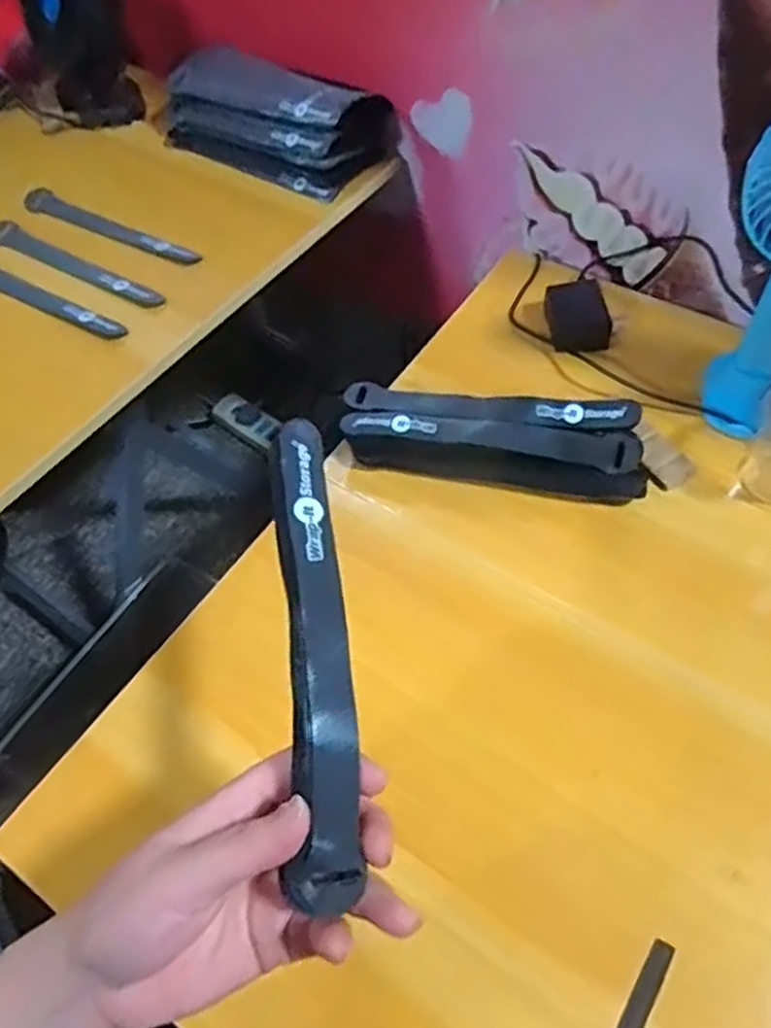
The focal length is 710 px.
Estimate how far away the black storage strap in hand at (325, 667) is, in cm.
29.3
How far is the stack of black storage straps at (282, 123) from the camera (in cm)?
70.1
